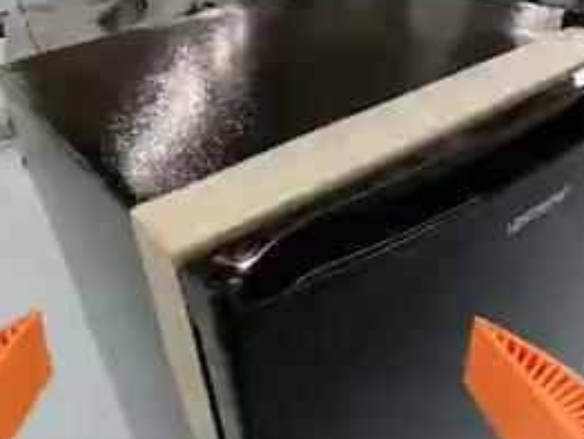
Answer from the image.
Query: From this vantage point, how far off is the spot at column 429, row 192? Answer in a sentence.
Result: I'd say 28.5 centimetres.
Query: How far into the scene is the spot at column 12, row 27, counting from the camera? Tell me briefly.
Result: Roughly 353.0 centimetres from the viewpoint.
Query: The spot at column 10, row 43 farther than the spot at column 366, row 166 by? Answer in a sentence.
Result: The spot at column 10, row 43 is farther by 294.6 centimetres.
Query: how far is it the closed fridge located at column 279, row 63 to the spot at column 339, row 261
Tell me briefly.
Result: Close to 23.4 centimetres.
Query: The spot at column 161, row 295 closer than the closed fridge located at column 279, row 63?
Result: Yes.
Query: Work out how far the spot at column 161, row 295 is from the spot at column 366, row 166. Answer in a sentence.
Result: It's about 12.8 centimetres.
Query: camera to the spot at column 250, row 319 distance pls
Answer in a sentence.
Result: Its depth is about 23.2 centimetres.
